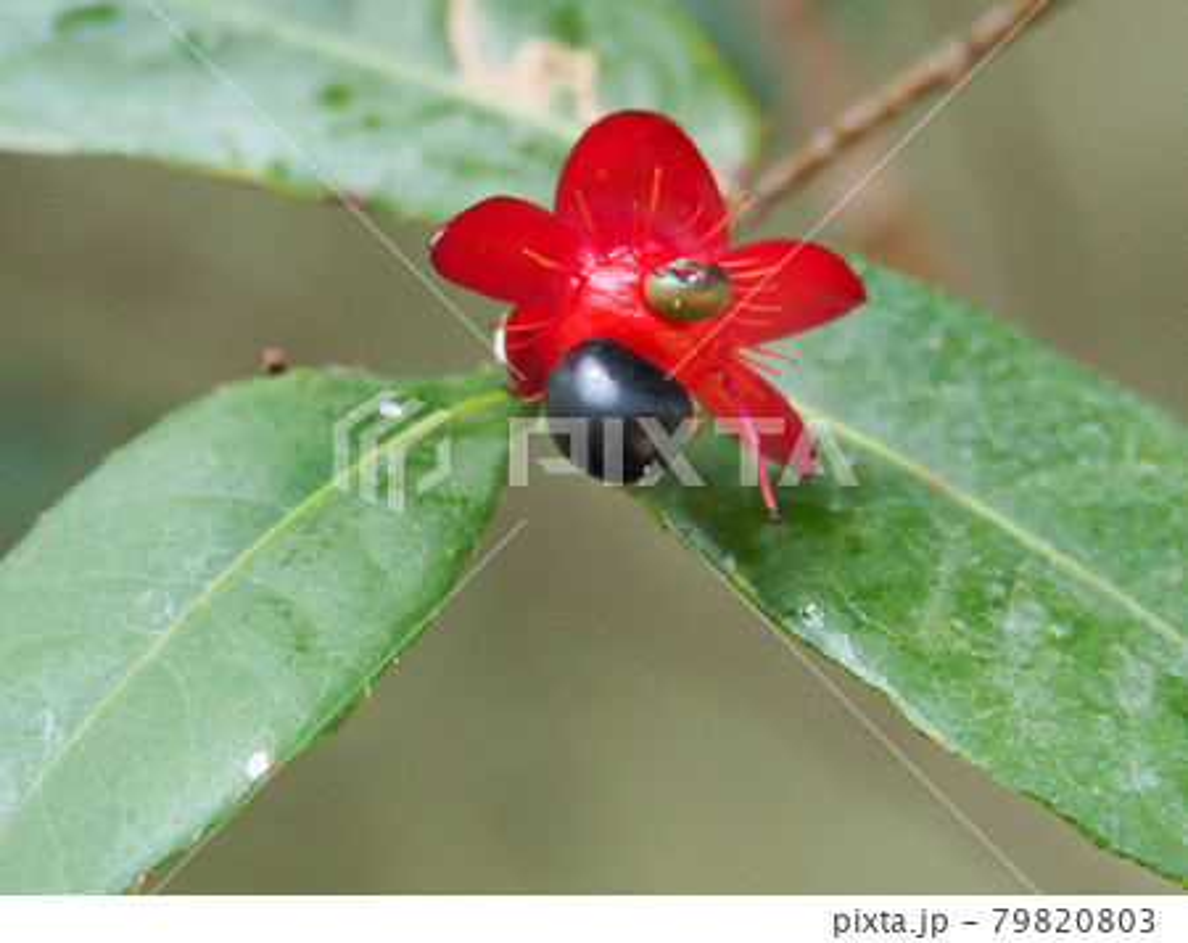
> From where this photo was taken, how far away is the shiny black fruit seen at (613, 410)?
About 0.107 metres.
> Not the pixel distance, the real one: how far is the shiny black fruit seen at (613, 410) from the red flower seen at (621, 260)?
About 0.012 metres.
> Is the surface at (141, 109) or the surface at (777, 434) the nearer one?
The surface at (777, 434).
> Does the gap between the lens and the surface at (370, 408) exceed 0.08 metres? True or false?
True.
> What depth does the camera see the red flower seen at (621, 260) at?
About 0.115 metres.
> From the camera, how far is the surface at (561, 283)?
About 0.116 metres.
